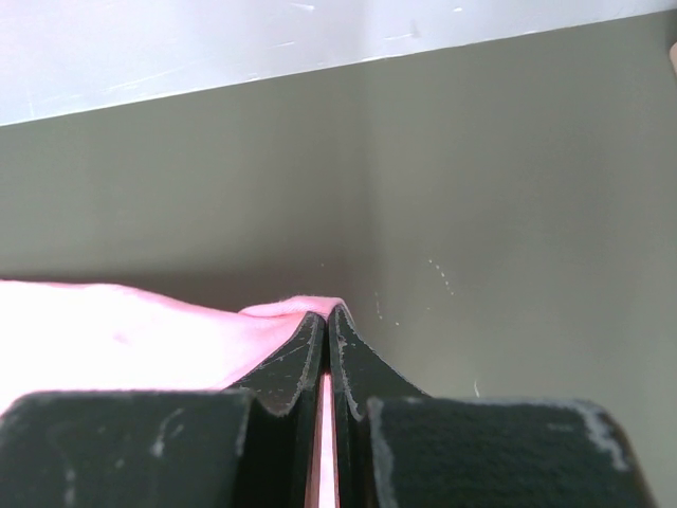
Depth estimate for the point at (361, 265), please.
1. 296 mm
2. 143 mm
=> 1. 296 mm
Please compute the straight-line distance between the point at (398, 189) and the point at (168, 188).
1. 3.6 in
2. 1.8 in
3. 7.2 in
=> 3. 7.2 in
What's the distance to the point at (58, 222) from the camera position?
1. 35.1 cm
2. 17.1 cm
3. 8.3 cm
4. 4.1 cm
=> 1. 35.1 cm
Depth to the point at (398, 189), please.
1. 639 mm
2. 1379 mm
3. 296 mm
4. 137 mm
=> 3. 296 mm
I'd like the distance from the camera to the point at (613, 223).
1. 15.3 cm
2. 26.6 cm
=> 2. 26.6 cm
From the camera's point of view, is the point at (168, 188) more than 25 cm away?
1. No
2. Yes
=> 2. Yes
